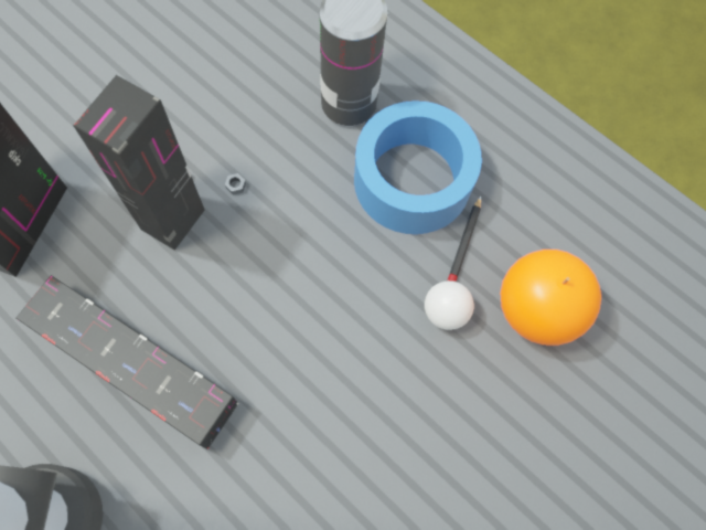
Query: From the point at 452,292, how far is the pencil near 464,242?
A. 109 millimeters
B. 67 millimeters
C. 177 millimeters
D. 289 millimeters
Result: B
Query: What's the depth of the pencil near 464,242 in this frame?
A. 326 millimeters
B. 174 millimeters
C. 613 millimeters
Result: C
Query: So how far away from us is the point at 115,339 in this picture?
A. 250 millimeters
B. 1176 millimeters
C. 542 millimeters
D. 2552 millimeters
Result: C
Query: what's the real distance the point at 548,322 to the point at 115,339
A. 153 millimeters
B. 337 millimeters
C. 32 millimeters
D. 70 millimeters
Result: B
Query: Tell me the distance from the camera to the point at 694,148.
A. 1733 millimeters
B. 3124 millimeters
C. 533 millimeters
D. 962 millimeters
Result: A
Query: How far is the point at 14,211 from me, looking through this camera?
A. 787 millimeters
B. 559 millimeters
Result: B
